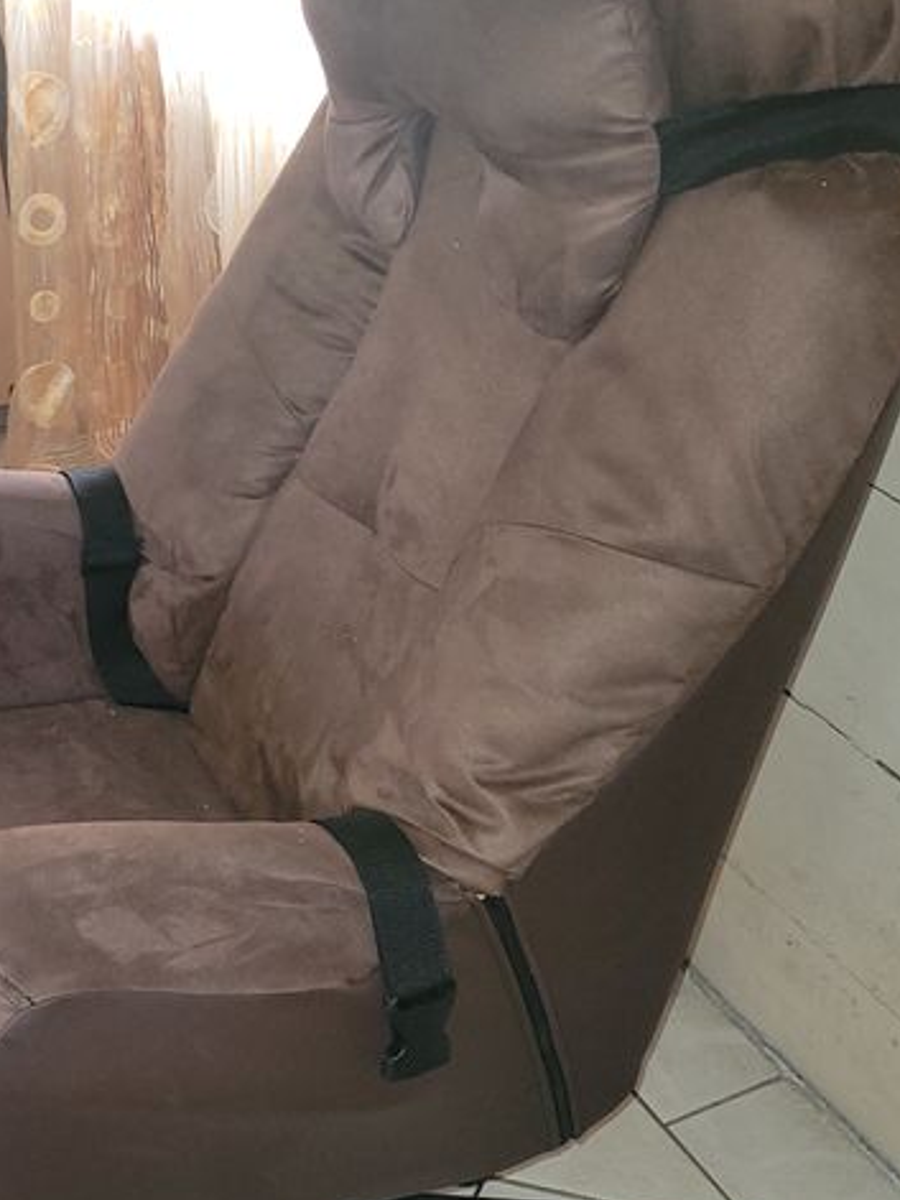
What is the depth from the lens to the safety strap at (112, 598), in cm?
154.2
